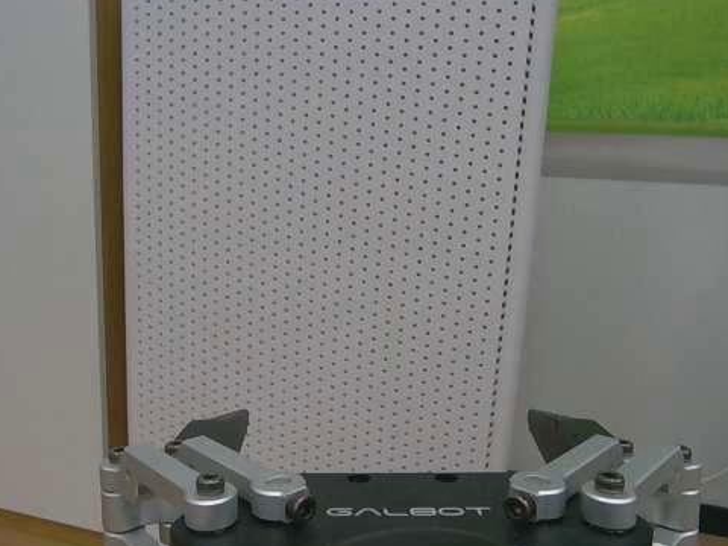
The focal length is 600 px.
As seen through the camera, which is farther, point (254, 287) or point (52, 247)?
point (52, 247)

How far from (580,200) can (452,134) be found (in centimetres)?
56.2

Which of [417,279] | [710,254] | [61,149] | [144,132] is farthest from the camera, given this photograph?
[710,254]

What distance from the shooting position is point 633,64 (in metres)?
1.102

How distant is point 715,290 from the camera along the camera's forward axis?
1123mm

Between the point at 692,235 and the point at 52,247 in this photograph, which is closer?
the point at 52,247

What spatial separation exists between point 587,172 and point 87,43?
881 mm

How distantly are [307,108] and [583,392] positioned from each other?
2.732 feet

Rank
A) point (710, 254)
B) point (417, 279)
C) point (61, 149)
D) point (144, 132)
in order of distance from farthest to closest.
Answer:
1. point (710, 254)
2. point (61, 149)
3. point (144, 132)
4. point (417, 279)

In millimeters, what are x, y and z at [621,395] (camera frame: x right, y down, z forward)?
(514, 245, 1196)

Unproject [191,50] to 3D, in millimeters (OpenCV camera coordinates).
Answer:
(-219, -282, 759)

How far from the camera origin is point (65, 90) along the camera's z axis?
84.4 cm

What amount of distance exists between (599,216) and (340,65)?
2.187ft

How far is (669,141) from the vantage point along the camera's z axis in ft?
3.626

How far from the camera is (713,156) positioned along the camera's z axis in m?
1.090

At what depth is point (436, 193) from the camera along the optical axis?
0.710 meters

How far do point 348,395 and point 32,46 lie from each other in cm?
66.5

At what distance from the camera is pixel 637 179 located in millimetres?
1128

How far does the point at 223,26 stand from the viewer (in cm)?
74.4

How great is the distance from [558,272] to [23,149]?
3.153 ft

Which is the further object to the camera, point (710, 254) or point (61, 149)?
point (710, 254)

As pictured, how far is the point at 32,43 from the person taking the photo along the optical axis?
84.7 cm

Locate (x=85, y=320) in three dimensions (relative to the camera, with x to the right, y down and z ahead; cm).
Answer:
(-42.2, 7.2, 89.7)
